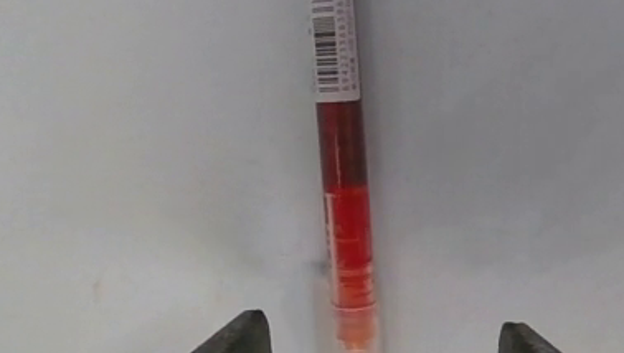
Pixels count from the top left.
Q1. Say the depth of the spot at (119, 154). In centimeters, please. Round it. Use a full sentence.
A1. The estimated depth of the spot at (119, 154) from the camera is 16 cm.

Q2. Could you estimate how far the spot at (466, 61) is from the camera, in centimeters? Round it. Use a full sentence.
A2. The distance between the camera and the spot at (466, 61) comes out to 15 cm.

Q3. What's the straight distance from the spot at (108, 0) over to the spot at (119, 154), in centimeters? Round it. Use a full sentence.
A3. The actual distance between the spot at (108, 0) and the spot at (119, 154) is close to 3 cm.

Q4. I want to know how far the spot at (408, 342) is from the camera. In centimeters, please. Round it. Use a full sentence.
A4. The scene depth at the spot at (408, 342) is 16 cm.

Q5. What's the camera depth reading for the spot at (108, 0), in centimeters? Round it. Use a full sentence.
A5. The z-distance from the camera to the spot at (108, 0) is 15 cm.

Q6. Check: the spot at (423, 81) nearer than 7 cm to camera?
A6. no

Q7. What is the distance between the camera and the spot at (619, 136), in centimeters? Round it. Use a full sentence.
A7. Along the camera's viewing axis, the spot at (619, 136) is 15 cm out.

